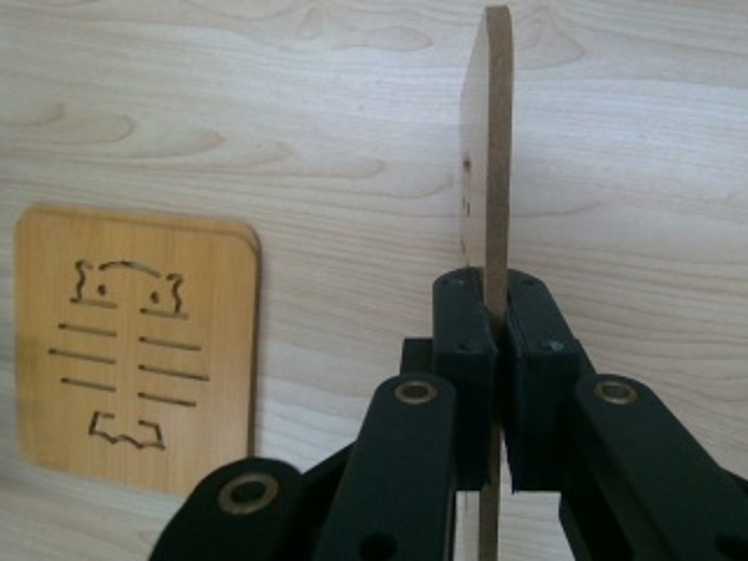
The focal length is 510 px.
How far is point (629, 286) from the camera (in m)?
0.224
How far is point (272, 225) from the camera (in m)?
0.249
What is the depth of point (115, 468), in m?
0.271
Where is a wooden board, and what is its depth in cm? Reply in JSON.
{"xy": [139, 281], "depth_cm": 25.6}
